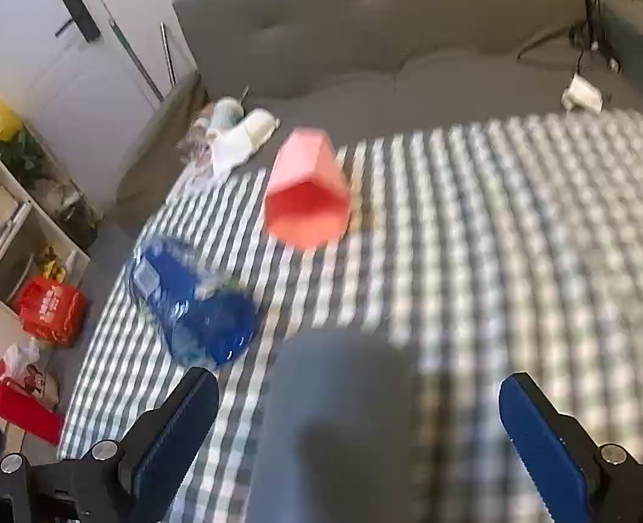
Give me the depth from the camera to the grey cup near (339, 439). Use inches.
Approximately 5.2 in.
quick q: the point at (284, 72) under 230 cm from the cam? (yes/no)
Yes.
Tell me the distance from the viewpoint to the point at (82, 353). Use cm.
Approximately 121.8 cm.
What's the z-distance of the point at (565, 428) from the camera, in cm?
Approximately 6.9 cm.
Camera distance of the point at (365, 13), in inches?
Approximately 32.8 in.
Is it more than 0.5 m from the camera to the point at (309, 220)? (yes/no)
No.
